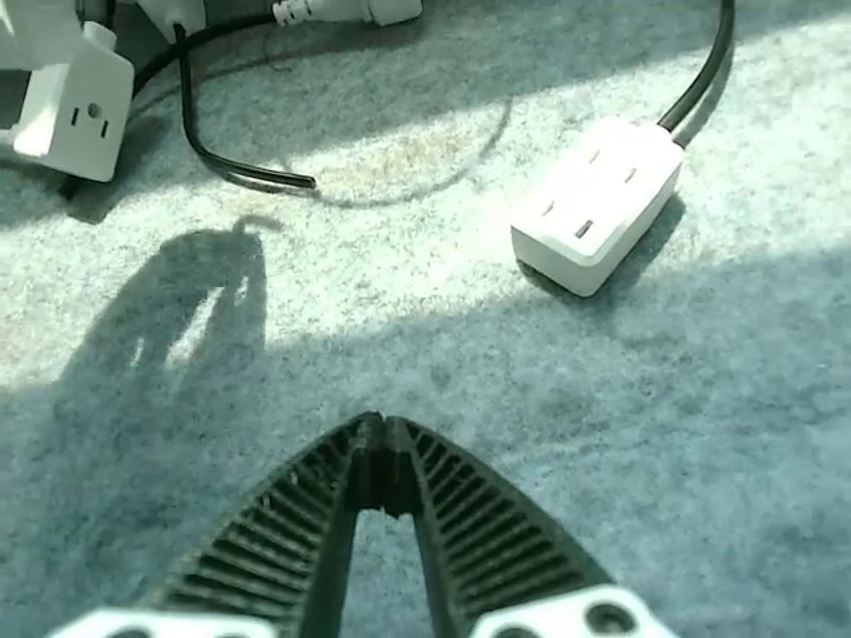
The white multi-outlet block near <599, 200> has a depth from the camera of 16.5 cm.
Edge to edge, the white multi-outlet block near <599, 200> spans 3.1 cm.
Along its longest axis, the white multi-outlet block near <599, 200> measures 5.7 cm.
